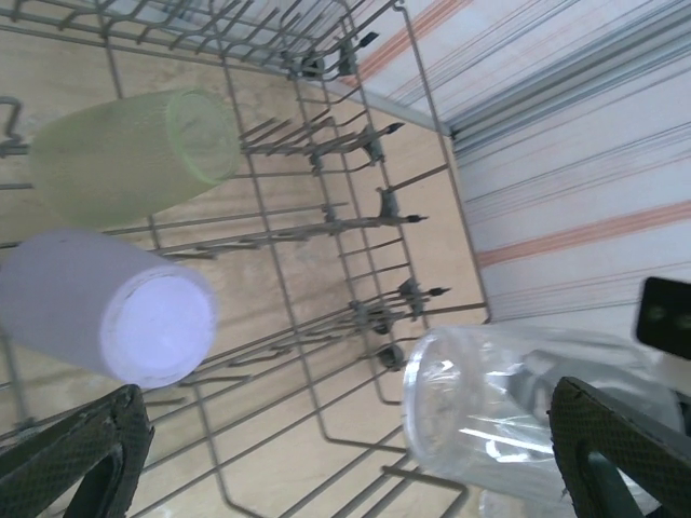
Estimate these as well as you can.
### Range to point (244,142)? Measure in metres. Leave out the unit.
0.437

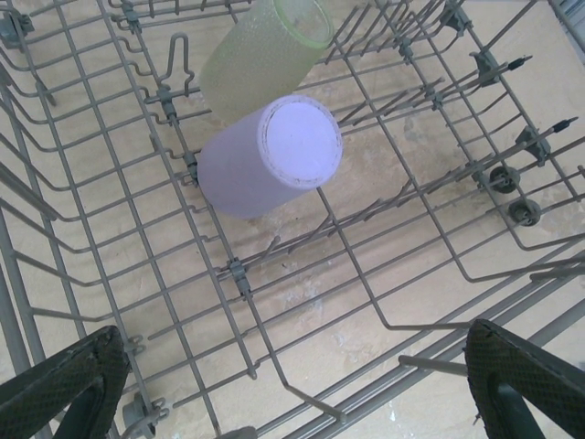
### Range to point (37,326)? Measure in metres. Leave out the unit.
0.297

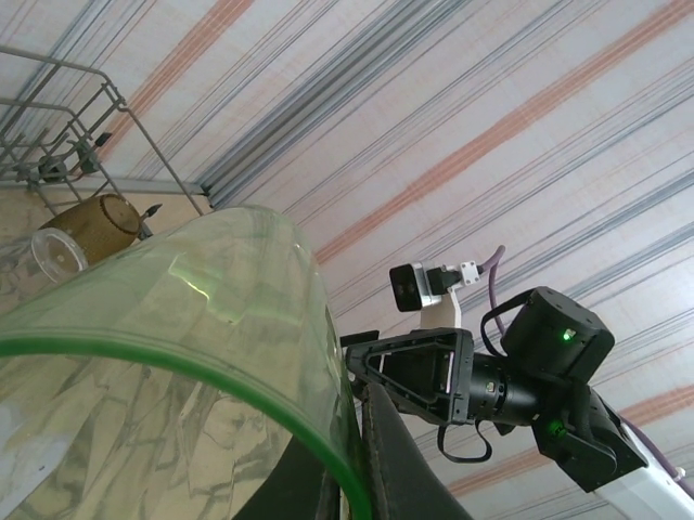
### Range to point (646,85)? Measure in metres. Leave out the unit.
0.647

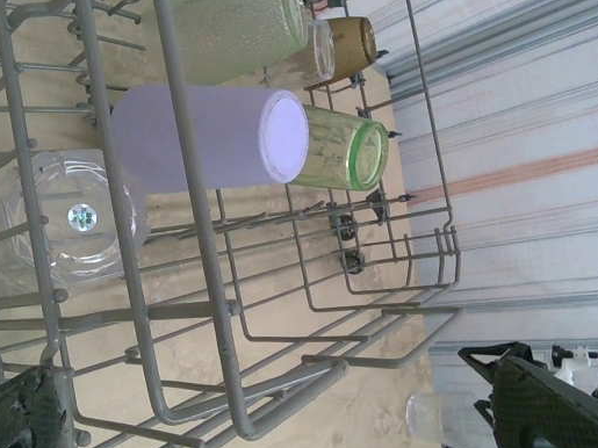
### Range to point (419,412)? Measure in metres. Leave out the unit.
0.720

